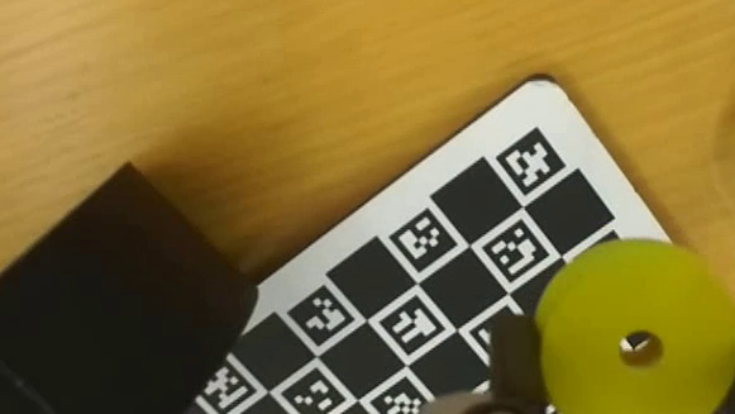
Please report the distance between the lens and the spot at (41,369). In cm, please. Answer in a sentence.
Looking through the camera, the spot at (41,369) is about 19.8 cm away.
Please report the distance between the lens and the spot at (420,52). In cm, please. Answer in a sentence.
Looking through the camera, the spot at (420,52) is about 27.0 cm away.
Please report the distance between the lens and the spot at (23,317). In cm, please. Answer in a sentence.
Looking through the camera, the spot at (23,317) is about 19.8 cm away.
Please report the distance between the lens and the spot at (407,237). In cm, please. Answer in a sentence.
Looking through the camera, the spot at (407,237) is about 27.8 cm away.
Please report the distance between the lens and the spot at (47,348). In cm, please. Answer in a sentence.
Looking through the camera, the spot at (47,348) is about 19.9 cm away.
